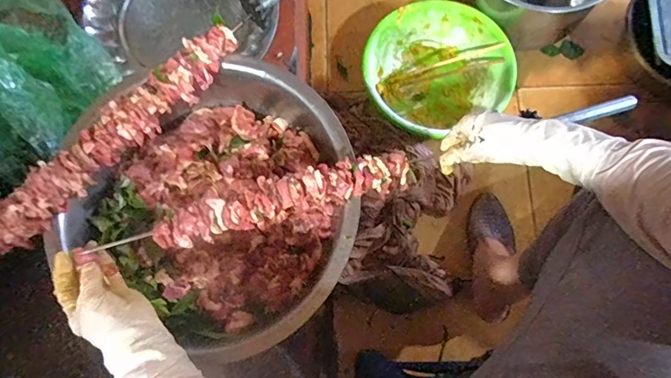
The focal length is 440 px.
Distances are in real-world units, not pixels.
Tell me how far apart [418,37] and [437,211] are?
37.1cm

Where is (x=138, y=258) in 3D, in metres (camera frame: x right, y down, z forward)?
(-0.275, 0.097, 0.621)

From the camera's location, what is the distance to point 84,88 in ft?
2.321

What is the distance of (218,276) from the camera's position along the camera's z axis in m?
0.629

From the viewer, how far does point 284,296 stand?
622 mm

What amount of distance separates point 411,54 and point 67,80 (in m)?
0.650

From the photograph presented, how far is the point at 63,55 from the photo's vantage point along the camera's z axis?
0.709 metres

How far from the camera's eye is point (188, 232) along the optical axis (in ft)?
1.709

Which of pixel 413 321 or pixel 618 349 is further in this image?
pixel 413 321

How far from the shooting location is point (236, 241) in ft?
2.126

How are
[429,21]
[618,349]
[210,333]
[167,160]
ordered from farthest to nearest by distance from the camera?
1. [429,21]
2. [167,160]
3. [210,333]
4. [618,349]

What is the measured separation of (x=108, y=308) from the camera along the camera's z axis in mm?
473

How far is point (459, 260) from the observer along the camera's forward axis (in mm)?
845

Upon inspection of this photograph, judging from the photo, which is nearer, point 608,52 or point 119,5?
point 119,5

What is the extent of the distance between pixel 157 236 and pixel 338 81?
0.548 m

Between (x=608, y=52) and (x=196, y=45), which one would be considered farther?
(x=608, y=52)

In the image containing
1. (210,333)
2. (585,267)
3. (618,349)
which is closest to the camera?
(618,349)

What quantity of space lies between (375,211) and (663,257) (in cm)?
47.8

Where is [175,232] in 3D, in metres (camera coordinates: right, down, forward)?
(-0.186, 0.051, 0.517)

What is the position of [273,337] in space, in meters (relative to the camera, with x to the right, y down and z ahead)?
(-0.077, 0.185, 0.551)

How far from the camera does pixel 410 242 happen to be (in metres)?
0.841

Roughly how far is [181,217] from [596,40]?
909 millimetres

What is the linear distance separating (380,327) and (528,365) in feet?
1.257
